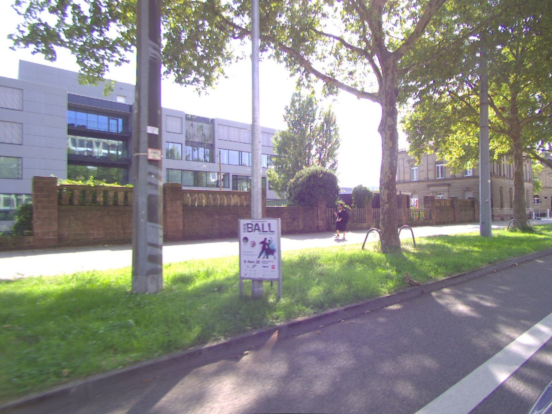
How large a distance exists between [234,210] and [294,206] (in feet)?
13.1

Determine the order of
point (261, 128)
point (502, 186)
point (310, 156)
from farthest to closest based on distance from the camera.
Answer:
point (502, 186)
point (310, 156)
point (261, 128)

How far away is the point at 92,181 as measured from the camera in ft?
45.8

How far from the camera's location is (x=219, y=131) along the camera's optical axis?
55676mm

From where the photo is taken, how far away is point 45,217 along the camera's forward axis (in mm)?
12690

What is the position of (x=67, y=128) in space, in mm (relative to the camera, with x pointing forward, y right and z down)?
(45177, -26642, -9666)

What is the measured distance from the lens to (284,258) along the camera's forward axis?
9.24m

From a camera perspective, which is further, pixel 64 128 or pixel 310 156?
pixel 64 128

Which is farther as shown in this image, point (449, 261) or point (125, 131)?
point (125, 131)

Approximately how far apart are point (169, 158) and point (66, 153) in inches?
496

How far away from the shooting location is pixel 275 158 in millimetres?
39143

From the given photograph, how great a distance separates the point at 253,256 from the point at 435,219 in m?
25.2

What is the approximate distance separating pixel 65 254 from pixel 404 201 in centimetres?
2318

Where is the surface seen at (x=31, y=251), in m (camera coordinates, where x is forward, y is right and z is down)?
(11.65, -7.95, 1.39)

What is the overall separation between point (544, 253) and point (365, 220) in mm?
13704

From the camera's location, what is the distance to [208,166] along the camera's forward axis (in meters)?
54.2

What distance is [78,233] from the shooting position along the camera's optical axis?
13405mm

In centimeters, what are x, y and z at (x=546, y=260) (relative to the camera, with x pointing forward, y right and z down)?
(908, 746, 142)

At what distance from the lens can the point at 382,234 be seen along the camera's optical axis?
11.1 meters

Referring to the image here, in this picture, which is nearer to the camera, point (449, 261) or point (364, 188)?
point (449, 261)

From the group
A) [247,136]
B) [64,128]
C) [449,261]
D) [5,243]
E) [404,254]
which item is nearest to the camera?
[449,261]

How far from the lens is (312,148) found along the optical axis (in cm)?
3692

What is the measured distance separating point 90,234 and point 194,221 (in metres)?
4.29
